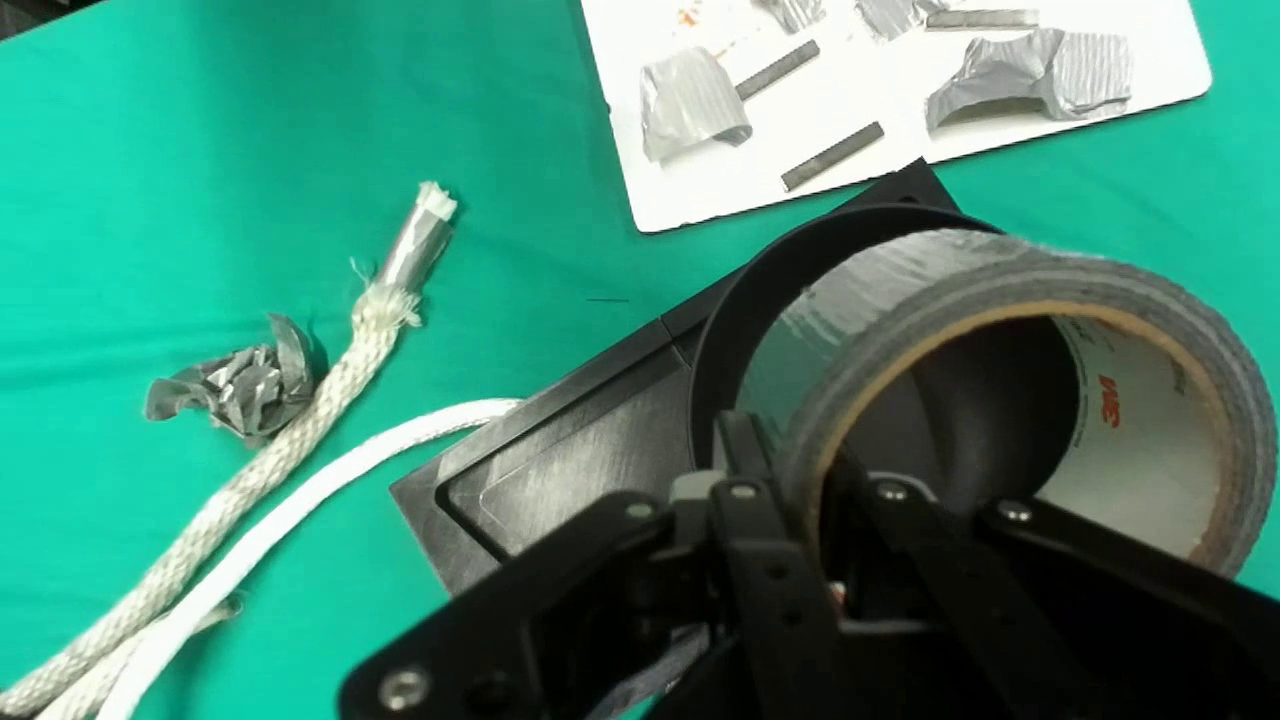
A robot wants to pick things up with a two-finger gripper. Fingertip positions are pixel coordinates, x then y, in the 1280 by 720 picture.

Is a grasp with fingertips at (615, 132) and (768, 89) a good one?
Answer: Yes

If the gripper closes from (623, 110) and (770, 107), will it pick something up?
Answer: Yes

